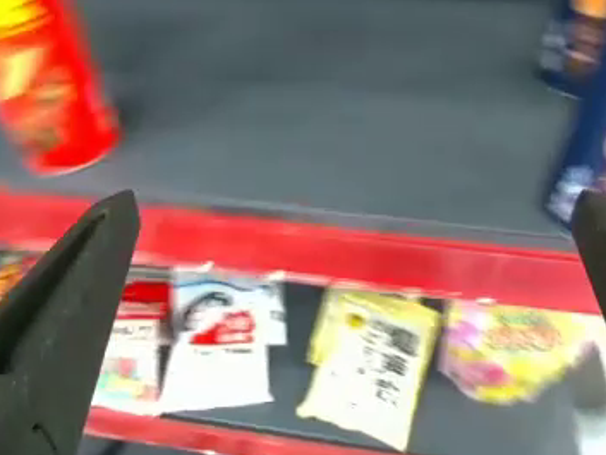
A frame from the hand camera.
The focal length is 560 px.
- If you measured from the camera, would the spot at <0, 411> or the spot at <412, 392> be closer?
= spot at <0, 411>
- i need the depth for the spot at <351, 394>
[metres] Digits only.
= 0.674
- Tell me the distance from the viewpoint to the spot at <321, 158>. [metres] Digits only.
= 0.376
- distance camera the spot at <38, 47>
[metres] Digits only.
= 0.307
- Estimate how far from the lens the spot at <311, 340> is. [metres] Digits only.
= 0.738
